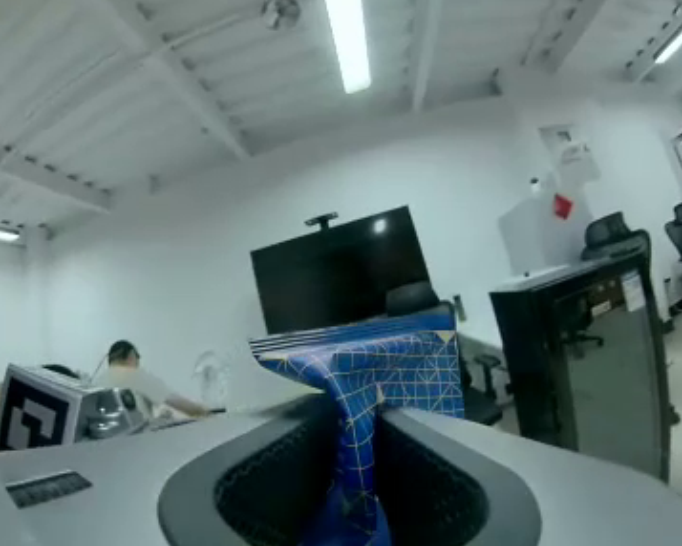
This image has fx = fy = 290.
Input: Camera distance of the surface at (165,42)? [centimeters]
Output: 216.7 cm
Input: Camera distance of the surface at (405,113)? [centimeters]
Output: 415.3 cm
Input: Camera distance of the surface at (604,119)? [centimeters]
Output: 353.5 cm
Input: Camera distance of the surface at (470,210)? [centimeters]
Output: 380.5 cm
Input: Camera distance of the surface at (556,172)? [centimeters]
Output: 354.6 cm
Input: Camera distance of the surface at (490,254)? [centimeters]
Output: 368.9 cm
